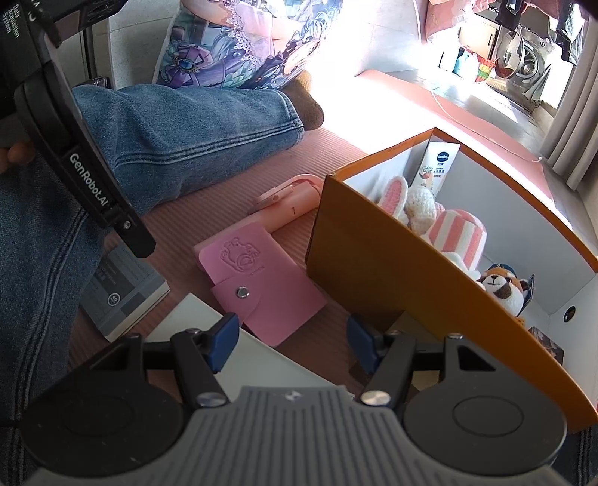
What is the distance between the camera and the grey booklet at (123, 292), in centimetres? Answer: 22.7 centimeters.
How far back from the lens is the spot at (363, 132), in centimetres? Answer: 50.8 centimeters.
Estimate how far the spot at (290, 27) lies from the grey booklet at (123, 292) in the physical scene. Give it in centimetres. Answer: 38.3 centimeters.
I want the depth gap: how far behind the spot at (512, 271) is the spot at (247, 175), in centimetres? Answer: 13.9 centimeters.
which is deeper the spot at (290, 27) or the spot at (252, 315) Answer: The spot at (290, 27).
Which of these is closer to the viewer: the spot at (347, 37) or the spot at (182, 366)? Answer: The spot at (182, 366).
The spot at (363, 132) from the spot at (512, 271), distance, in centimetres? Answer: 38.7 centimeters.
